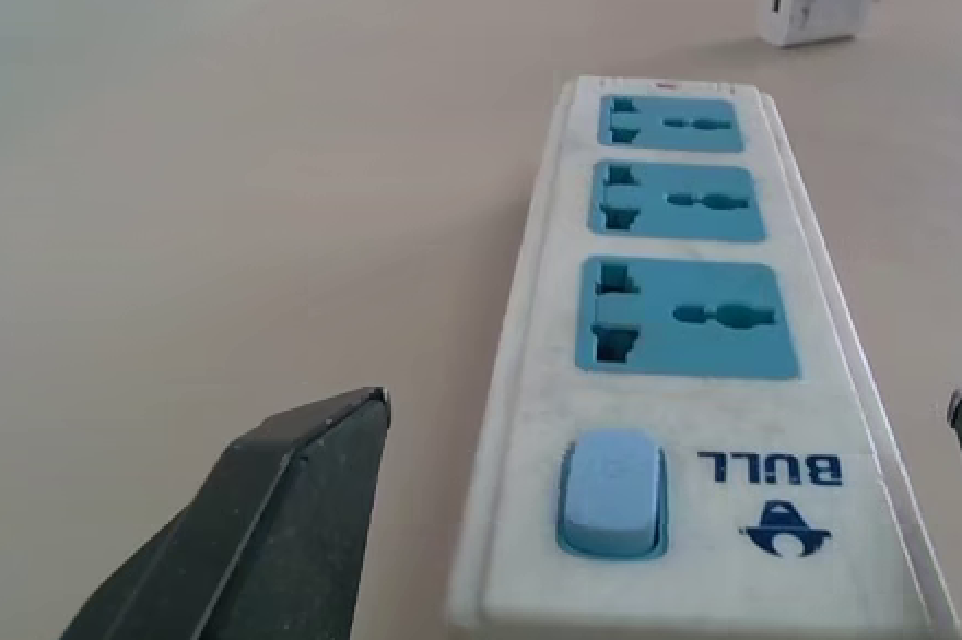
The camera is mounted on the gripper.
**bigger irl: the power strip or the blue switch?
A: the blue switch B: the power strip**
B: the power strip

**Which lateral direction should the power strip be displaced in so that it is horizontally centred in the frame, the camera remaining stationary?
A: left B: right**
A: left

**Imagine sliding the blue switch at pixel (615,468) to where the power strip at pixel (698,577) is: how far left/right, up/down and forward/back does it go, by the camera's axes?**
right: 0.008 metres, down: 0.010 metres and back: 0.007 metres

